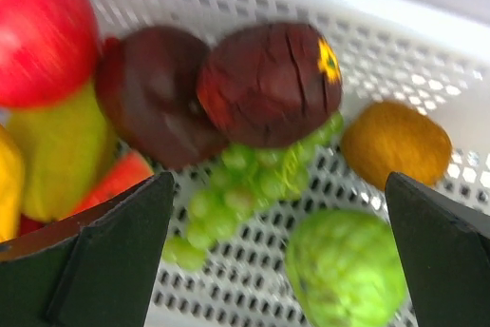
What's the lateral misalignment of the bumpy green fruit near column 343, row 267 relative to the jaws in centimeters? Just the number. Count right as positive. 3.3
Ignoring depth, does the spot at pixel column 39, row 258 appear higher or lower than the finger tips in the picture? lower
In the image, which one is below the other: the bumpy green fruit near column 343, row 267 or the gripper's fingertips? the bumpy green fruit near column 343, row 267
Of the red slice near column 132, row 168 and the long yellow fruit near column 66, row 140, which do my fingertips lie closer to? red slice
